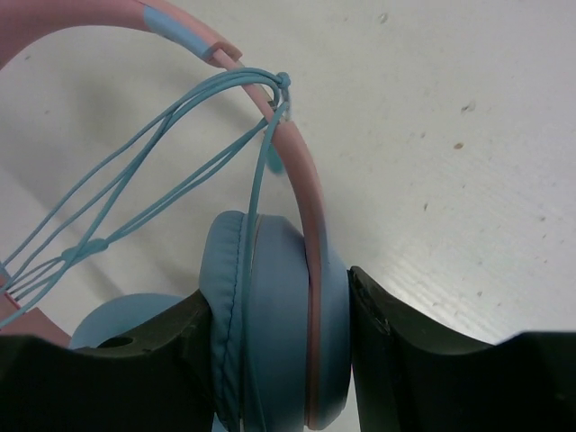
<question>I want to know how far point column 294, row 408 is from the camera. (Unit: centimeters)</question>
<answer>10.0</answer>
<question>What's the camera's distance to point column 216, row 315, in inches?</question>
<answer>3.9</answer>
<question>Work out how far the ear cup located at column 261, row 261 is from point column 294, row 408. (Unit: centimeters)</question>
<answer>4.3</answer>
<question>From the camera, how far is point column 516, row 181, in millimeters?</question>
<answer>229</answer>
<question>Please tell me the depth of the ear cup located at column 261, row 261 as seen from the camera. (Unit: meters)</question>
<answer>0.111</answer>
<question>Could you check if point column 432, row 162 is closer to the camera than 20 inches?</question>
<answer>Yes.</answer>
